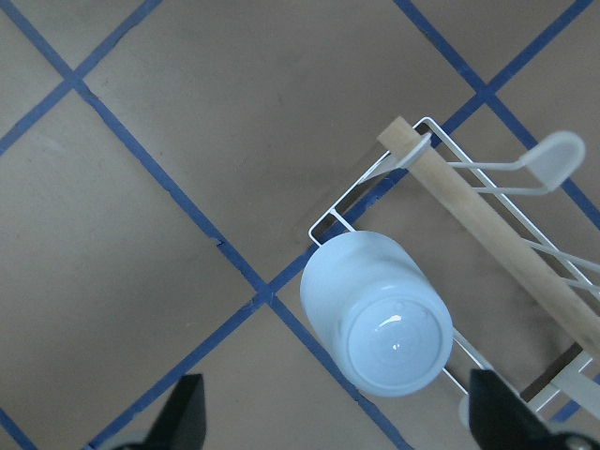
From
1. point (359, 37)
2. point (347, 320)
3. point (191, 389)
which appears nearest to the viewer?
point (191, 389)

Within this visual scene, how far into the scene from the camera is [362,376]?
0.653ft

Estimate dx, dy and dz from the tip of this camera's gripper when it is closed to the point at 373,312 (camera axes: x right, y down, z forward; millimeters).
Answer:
(21, -18, 37)

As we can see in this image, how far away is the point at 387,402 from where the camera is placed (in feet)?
1.18

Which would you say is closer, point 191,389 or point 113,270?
point 191,389

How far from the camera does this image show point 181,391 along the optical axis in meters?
0.13

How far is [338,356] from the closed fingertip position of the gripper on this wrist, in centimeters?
4.2

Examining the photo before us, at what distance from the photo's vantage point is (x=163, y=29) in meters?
0.36

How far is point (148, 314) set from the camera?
1.192 feet

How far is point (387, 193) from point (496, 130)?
101 millimetres

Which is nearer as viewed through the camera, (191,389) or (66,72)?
(191,389)

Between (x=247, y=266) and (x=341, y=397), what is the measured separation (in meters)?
0.13

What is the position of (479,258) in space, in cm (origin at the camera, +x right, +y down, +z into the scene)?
(14.4, 2.7, 35.3)

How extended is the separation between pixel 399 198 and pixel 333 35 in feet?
0.47

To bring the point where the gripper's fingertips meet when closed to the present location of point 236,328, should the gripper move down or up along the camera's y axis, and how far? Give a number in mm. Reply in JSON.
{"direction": "down", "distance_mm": 28}

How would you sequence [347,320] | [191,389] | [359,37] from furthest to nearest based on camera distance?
[359,37] > [347,320] > [191,389]

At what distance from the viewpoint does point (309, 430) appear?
0.36m

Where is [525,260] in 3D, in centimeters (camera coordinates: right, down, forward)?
(9.2, 1.4, 17.9)

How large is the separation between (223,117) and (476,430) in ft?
0.96

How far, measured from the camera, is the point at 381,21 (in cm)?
35.2

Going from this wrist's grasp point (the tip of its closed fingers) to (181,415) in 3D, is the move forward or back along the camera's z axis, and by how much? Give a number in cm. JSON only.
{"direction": "back", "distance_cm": 4.1}

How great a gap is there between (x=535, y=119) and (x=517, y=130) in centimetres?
1.7

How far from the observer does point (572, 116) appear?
13.72 inches

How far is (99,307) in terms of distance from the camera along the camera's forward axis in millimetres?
364

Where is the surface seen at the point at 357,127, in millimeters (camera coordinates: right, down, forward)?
(45, -79, 354)

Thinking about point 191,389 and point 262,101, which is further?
point 262,101

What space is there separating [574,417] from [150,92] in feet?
1.44
